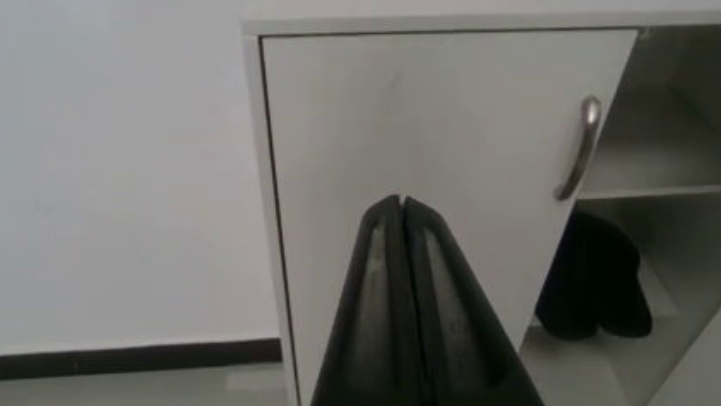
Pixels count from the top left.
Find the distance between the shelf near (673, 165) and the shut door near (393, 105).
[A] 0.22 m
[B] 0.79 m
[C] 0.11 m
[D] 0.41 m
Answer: [D] 0.41 m
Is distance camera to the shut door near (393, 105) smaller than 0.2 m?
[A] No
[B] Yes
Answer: [A] No
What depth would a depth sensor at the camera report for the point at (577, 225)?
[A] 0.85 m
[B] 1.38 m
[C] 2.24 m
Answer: [A] 0.85 m
